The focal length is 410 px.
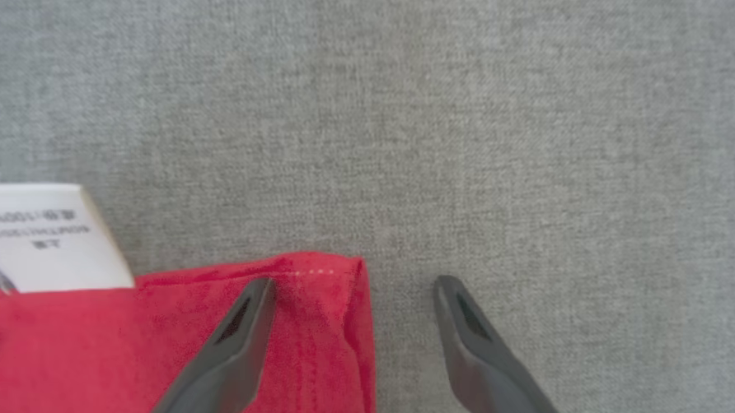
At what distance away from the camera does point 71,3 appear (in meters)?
0.102

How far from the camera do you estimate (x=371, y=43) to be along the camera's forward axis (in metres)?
0.101

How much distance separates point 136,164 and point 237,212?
0.027 meters

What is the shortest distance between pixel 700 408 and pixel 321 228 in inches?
4.39

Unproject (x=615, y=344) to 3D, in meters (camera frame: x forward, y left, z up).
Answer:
(0.100, -0.064, -0.035)

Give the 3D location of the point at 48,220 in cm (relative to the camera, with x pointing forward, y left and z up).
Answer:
(7.5, 6.0, -0.3)

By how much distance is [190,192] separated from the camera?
10.0 centimetres

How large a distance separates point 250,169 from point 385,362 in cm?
5.9

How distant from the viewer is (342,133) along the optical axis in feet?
0.329

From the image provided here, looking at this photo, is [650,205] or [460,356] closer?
[460,356]

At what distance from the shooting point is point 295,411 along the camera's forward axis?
0.098m

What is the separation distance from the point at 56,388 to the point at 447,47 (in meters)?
0.127

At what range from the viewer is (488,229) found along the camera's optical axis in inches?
3.93

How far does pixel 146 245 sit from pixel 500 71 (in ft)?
0.318

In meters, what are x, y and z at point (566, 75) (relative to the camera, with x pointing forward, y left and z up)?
(0.101, -0.049, 0.032)

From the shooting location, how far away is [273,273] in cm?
9.7

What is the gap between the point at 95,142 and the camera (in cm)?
10.0

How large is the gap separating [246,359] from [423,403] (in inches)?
1.87

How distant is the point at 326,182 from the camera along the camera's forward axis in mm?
100

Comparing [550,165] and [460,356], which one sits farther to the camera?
[550,165]
